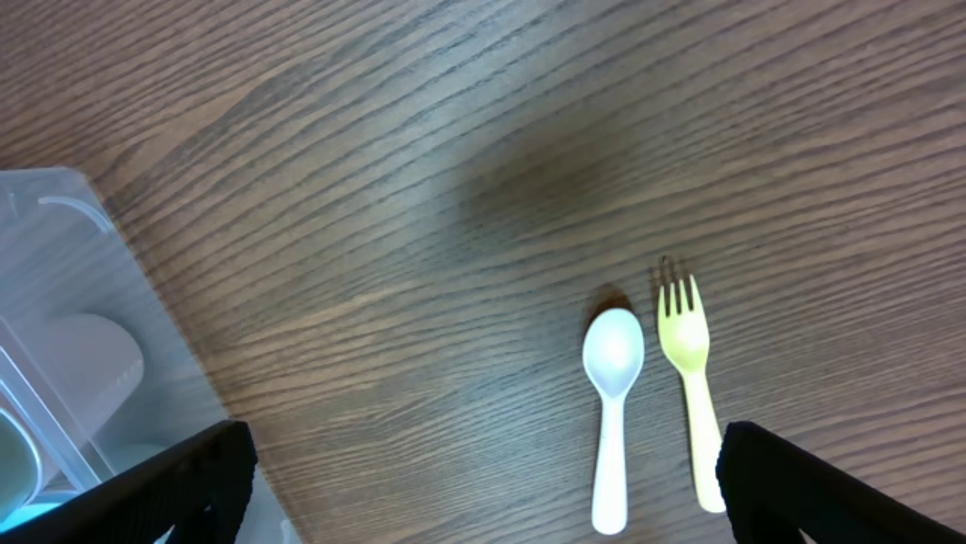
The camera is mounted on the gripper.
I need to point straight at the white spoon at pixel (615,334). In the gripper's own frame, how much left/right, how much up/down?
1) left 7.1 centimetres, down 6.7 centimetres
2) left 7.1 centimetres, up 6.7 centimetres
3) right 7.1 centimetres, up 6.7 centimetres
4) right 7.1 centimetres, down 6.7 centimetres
4

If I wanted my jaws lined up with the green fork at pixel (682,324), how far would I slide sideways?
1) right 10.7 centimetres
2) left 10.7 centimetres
1

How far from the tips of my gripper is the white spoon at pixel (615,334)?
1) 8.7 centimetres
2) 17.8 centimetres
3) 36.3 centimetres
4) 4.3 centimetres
2

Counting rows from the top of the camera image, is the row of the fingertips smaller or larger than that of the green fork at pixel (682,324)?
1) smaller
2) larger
2

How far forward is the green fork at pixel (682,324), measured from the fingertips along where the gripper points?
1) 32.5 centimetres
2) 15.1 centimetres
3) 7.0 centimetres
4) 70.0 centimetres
2

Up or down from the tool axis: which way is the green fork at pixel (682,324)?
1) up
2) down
2

